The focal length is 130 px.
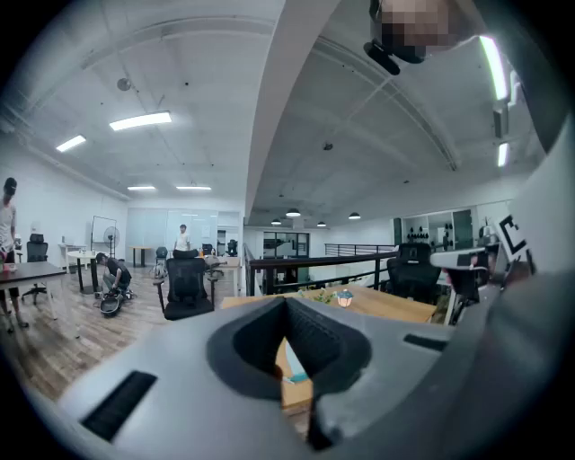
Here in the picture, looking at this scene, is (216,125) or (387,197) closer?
(216,125)

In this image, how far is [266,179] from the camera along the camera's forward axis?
4459mm

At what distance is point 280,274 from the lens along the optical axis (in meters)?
8.393

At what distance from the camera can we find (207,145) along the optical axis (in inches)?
113.50

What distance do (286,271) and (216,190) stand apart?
20.271ft

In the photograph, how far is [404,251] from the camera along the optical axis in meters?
1.023

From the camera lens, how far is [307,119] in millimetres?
2211

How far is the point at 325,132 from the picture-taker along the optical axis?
2.519 metres

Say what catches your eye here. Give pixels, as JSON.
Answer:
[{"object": "pouch", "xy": [294, 369]}]

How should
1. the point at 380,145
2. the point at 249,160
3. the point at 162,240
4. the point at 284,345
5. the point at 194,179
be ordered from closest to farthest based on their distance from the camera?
the point at 284,345, the point at 249,160, the point at 380,145, the point at 162,240, the point at 194,179

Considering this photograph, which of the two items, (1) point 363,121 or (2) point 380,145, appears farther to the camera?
(2) point 380,145

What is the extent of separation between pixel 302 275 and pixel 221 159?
7322 millimetres

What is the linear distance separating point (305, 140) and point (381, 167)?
106.80 inches

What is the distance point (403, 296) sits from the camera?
1039 mm

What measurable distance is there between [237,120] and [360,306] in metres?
3.504

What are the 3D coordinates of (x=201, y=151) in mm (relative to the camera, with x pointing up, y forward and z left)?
(2157, 3068, 2321)

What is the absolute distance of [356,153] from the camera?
3125mm

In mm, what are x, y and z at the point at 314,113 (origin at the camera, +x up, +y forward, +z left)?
(2176, 2055, -516)
